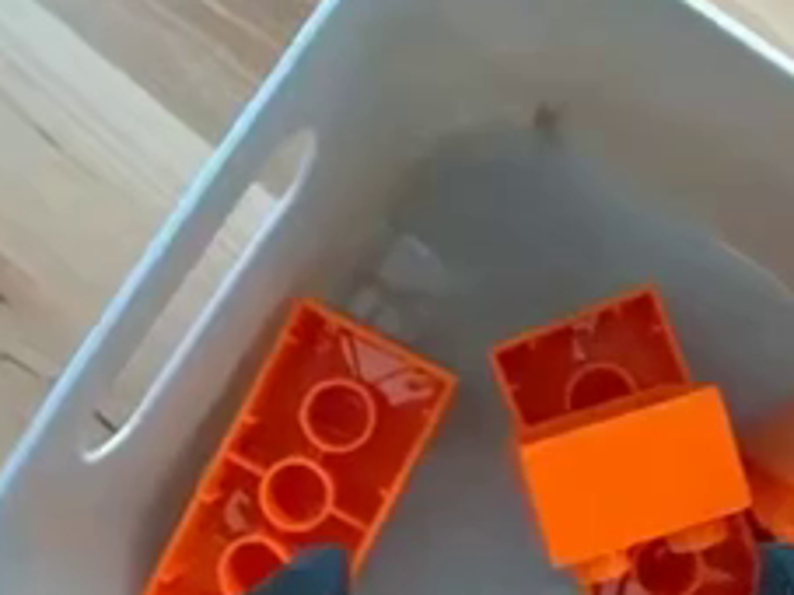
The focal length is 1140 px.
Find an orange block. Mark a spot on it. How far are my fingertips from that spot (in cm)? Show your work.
Where the fingertips would meet: at (568, 594), depth ≈ 10.9 cm
Orange block: at (302, 484), depth ≈ 20.5 cm
Ahead = object depth - fingertip depth = 20.5 - 10.9 = 9.6 cm
Right of the fingertips ≈ -3.9 cm
Down from the fingertips ≈ -0.3 cm
Distance = sqrt(ahead^2 + right^2 + down^2) = sqrt(9.6^2 + (-3.9)^2 + (-0.3)^2) = 10.4 cm
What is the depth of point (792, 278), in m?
0.219
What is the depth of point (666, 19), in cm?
15.0
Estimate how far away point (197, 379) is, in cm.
19.3
